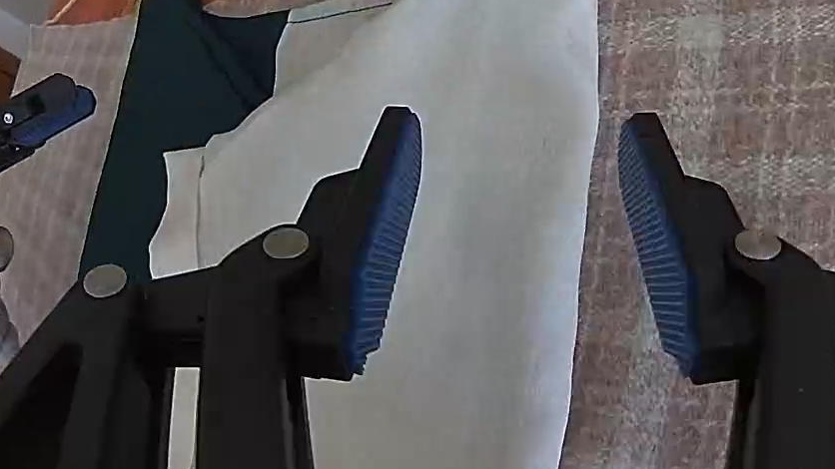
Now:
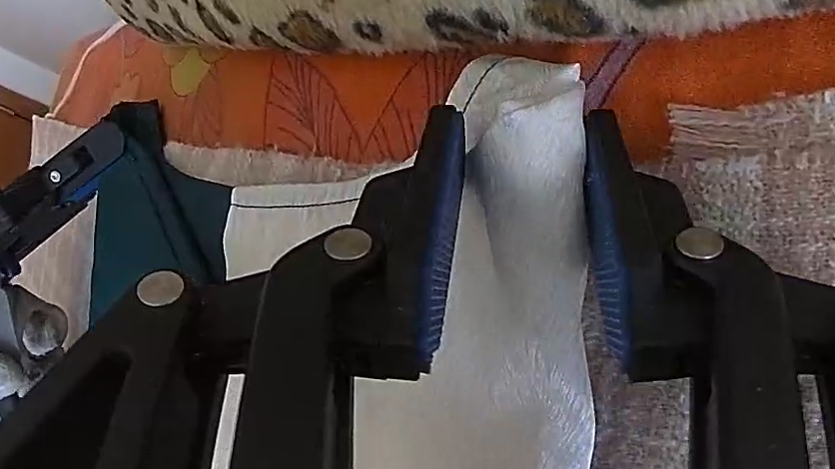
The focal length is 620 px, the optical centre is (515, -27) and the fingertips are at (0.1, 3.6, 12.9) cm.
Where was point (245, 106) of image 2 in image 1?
out of view
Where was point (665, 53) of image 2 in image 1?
out of view
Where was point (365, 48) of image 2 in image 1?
out of view
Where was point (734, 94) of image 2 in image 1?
out of view
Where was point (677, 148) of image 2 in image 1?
out of view
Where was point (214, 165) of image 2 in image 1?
[266, 3]
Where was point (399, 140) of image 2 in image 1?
out of view
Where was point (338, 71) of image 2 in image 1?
out of view
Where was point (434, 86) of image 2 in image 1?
out of view
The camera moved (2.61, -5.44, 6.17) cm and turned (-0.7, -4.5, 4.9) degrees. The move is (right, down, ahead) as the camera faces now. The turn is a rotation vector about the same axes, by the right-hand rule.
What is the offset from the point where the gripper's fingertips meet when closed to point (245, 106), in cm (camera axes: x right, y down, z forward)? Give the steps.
Match in image 1: out of view, so can't triangulate
Estimated depth ≈ 21.6 cm
Right of the camera ≈ -10.3 cm
Down from the camera ≈ 5.0 cm
Offset = (right, down, depth) - fingertips = (-10.3, 5.0, 21.6) - (0.1, 3.6, 12.9) = (-10.4, 1.4, 8.7) cm
Between the fingers? no
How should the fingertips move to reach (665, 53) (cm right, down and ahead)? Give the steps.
Match in image 1: out of view, so can't triangulate
Estimated depth ≈ 12.3 cm
Right of the camera = (x - centre x) × depth / focal length = (665 - 515) × 12.3 / 620 = 3.0 cm
Down from the camera = (y - centre y) × depth / focal length = (53 - (-27)) × 12.3 / 620 = 1.6 cm
Offset = (right, down, depth) - fingertips = (3.0, 1.6, 12.3) - (0.1, 3.6, 12.9) = (2.9, -2.0, -0.6) cm
Between the fingers? no
